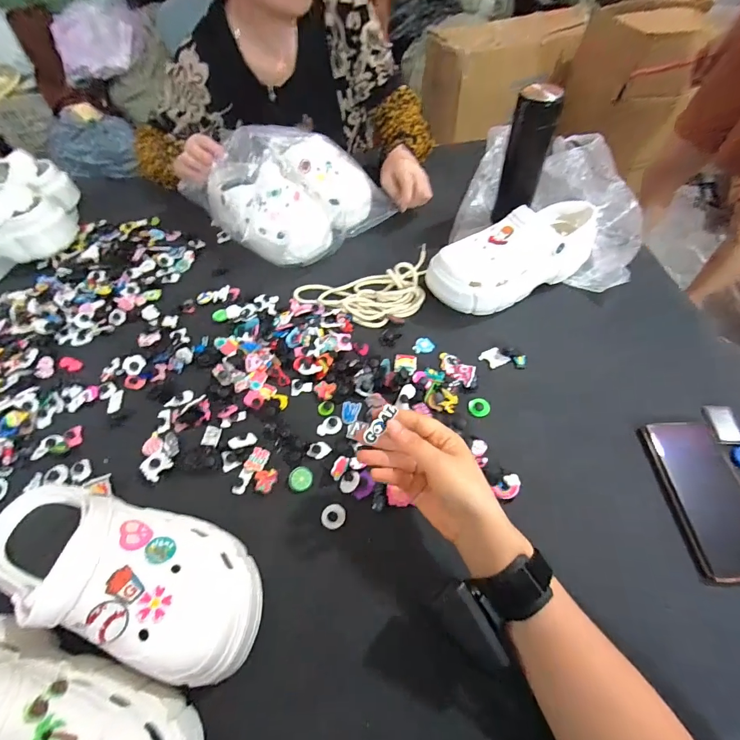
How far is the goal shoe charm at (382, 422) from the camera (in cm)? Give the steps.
Edge pixels: (393, 405), (364, 444)
Physical span ~ 4.3 cm
Apparent span = sqrt((393 - 364)**2 + (444 - 405)**2) = 49 px
Focal length ~ 380 px
Depth = focal length * physical span / apparent span = 380 * 4.3 / 49 = 33.3 cm
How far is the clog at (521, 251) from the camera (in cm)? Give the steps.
Edge pixels: (430, 292), (596, 211)
Physical span ~ 26.2 cm
Apparent span = sqrt((596 - 430)**2 + (292 - 211)**2) = 185 px
Depth = focal length * physical span / apparent span = 380 * 26.2 / 185 = 53.8 cm
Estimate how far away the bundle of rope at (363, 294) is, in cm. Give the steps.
Edge pixels: (292, 298), (427, 253)
Physical span ~ 21.3 cm
Apparent span = sqrt((427 - 292)**2 + (298 - 253)**2) = 142 px
Depth = focal length * physical span / apparent span = 380 * 21.3 / 142 = 57.0 cm
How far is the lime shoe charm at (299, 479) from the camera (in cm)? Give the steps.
Edge pixels: (300, 466), (300, 492)
Physical span ~ 3.0 cm
Apparent span = 492 - 466 = 26 px
Depth = focal length * physical span / apparent span = 380 * 3.0 / 26 = 43.8 cm
